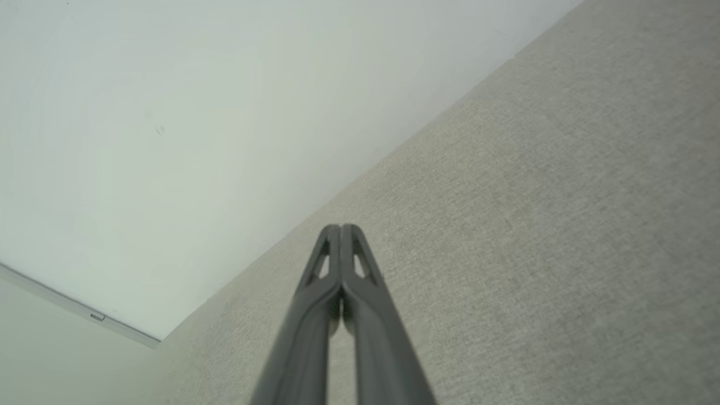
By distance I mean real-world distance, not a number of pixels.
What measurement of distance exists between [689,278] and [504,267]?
8.1 centimetres

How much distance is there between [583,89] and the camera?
0.859ft

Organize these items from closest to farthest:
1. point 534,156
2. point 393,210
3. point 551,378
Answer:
point 551,378 < point 534,156 < point 393,210

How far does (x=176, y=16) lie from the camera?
1.697ft

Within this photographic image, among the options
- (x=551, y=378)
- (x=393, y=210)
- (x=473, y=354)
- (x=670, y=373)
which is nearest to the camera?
(x=670, y=373)

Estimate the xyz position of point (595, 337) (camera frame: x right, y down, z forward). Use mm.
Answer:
(106, 61, 154)

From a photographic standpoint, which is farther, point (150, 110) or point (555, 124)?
point (150, 110)

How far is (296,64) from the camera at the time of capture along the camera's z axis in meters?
0.56

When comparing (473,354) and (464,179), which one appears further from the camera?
(464,179)

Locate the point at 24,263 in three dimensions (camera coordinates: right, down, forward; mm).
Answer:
(-856, 153, 770)

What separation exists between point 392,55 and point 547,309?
1.603 feet

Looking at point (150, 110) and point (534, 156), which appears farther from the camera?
point (150, 110)

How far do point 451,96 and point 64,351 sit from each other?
113.4cm

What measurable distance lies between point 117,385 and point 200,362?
72.2 centimetres

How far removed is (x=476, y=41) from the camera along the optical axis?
21.98 inches

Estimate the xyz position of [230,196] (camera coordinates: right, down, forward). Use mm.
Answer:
(-273, -12, 692)

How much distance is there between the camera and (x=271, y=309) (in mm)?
368

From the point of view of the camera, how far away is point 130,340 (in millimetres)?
956

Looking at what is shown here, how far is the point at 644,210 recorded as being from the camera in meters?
0.17

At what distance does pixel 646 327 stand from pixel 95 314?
1.18m

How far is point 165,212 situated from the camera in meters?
0.71

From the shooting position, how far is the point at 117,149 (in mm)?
629

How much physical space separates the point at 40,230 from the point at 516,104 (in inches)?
39.03
